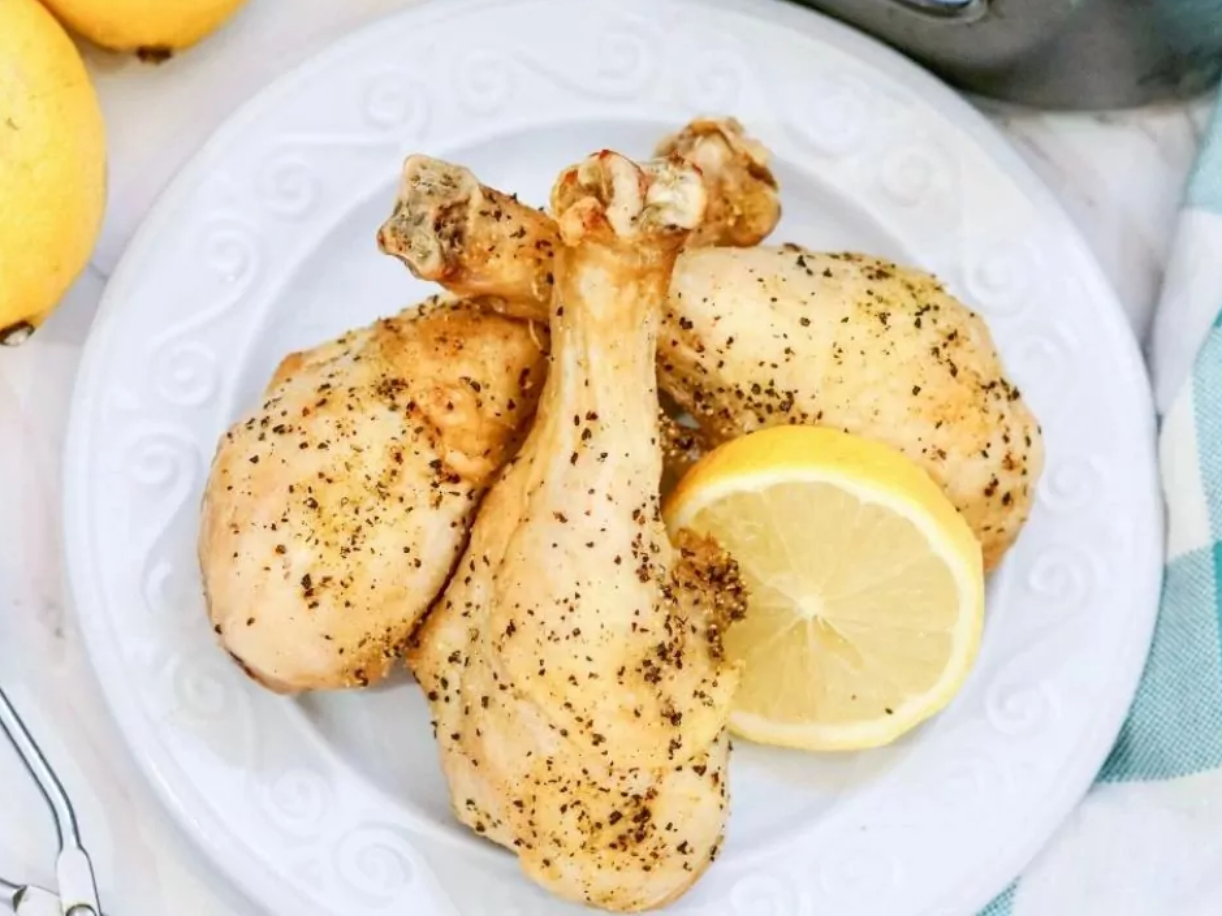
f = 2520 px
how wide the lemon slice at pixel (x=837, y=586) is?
The lemon slice at pixel (x=837, y=586) is roughly 6.2 centimetres across.
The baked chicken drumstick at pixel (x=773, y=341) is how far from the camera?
The depth of the baked chicken drumstick at pixel (x=773, y=341) is 47.2 centimetres.
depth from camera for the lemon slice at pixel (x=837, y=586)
In camera coordinates, the lemon slice at pixel (x=837, y=586) has a depth of 47.3 centimetres.
